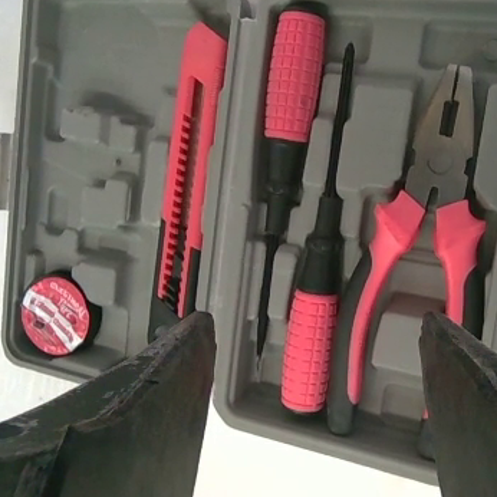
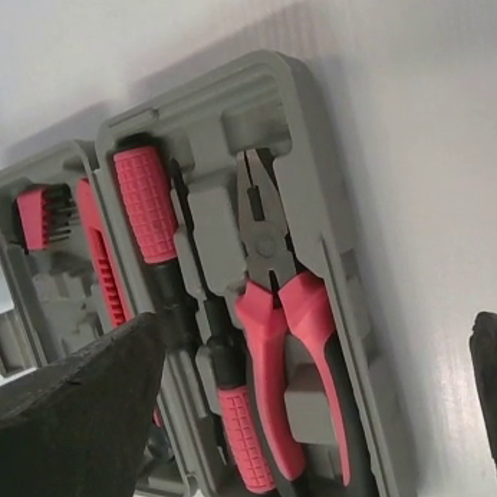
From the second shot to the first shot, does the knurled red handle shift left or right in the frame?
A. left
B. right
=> B
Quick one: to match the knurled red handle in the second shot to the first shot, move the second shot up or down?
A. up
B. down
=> B
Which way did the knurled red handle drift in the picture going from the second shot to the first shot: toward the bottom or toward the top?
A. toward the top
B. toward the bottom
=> B
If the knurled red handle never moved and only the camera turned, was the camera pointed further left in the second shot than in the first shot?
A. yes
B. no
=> B
